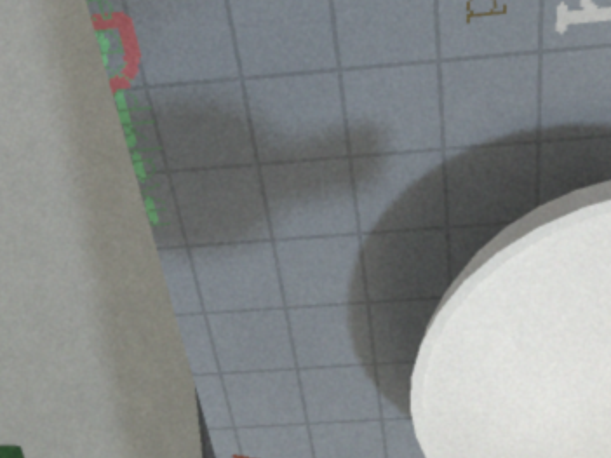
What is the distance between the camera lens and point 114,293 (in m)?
1.43

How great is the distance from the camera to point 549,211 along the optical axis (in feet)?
0.57

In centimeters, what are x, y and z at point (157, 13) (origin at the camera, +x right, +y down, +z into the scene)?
(-3.4, -5.0, 18.9)

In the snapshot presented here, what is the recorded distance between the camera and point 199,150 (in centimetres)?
20.9

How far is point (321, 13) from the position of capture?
186 mm

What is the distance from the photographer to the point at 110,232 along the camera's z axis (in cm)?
135.6

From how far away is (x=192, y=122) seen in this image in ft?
0.67

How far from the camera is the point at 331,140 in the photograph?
0.20 metres

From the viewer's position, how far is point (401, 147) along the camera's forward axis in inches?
8.02

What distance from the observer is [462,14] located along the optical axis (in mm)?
183
